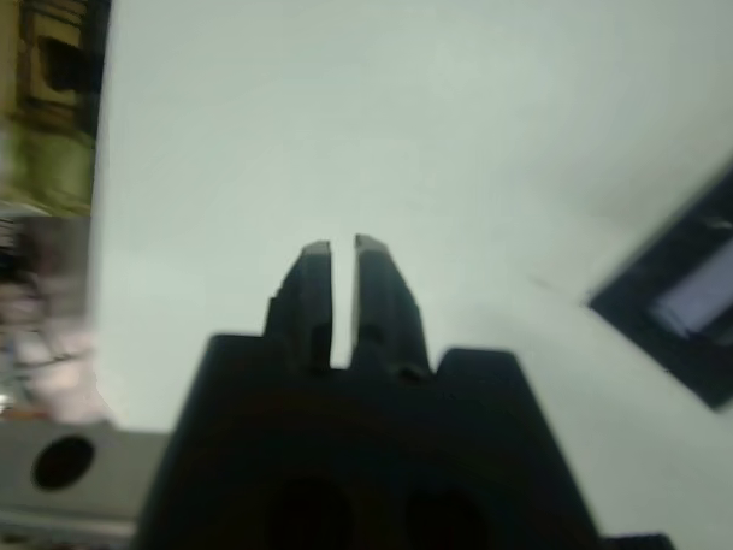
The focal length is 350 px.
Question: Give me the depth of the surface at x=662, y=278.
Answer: 5.9 inches.

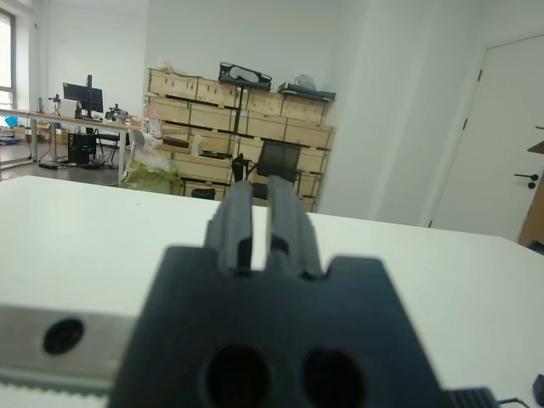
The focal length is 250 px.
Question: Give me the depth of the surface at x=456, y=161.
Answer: 90.4 inches.

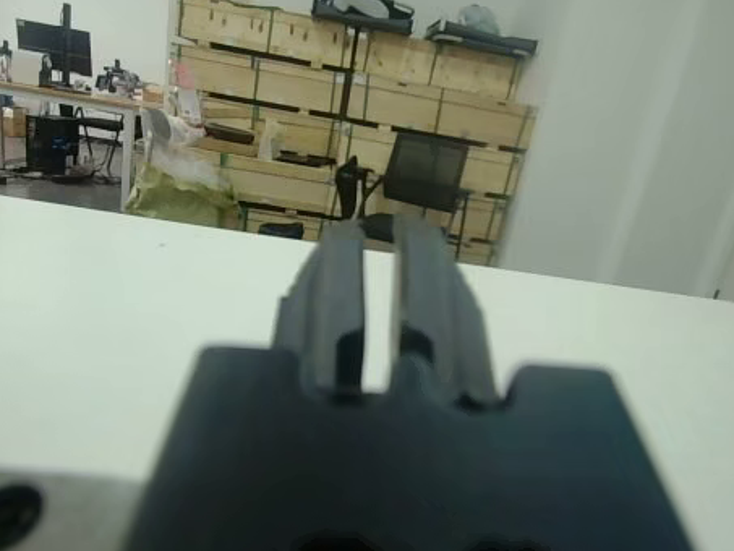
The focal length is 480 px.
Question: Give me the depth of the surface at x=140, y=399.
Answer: 11.4 inches.

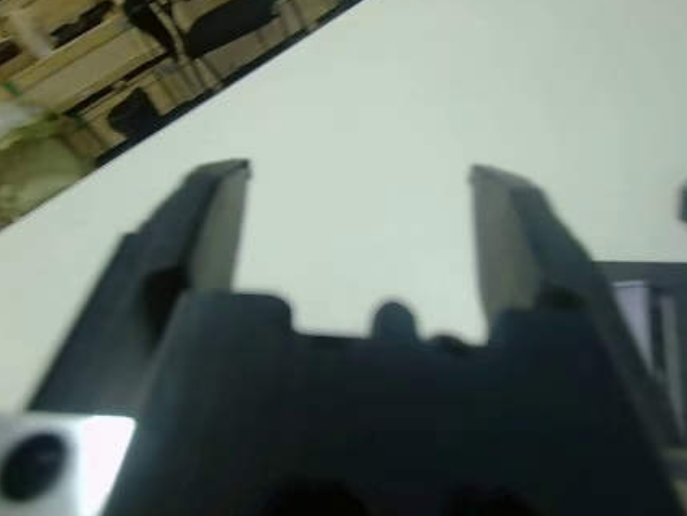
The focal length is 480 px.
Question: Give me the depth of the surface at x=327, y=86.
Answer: 20.7 inches.

